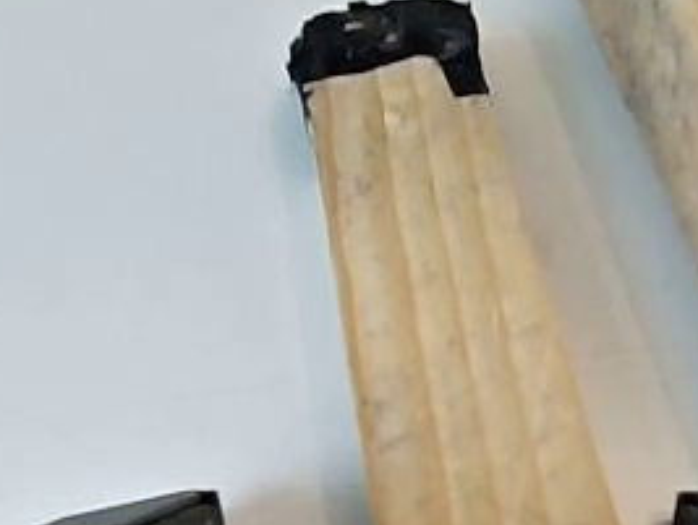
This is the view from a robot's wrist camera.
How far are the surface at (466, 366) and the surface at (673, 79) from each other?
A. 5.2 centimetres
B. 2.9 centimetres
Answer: A
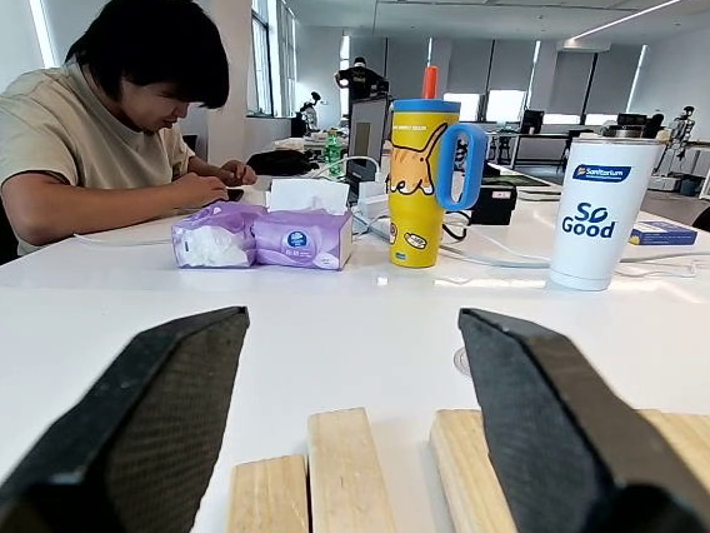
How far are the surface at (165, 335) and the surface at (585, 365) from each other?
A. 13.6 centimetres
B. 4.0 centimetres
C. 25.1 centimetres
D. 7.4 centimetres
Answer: D
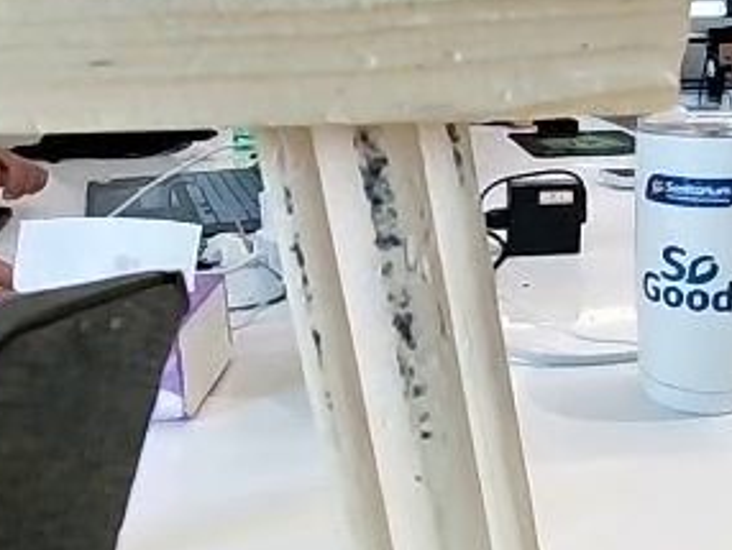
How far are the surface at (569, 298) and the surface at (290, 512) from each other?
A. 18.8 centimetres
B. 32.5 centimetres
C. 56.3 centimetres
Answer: B
